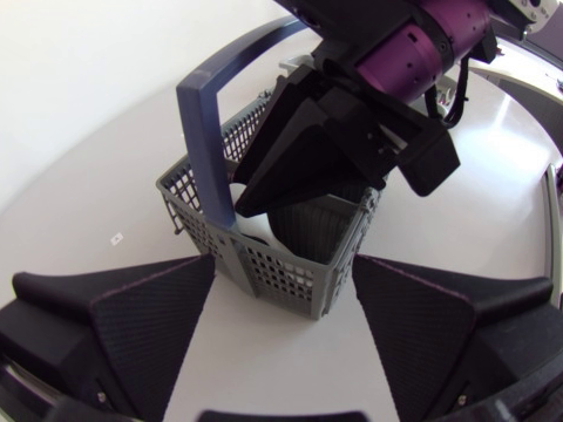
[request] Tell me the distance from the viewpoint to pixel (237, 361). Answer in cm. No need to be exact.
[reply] About 21 centimetres.
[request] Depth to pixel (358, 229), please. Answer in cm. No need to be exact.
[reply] I'd estimate 17 centimetres.
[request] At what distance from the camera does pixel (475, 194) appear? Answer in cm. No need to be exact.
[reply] Around 31 centimetres.
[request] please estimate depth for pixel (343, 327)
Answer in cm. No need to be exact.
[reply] About 23 centimetres.
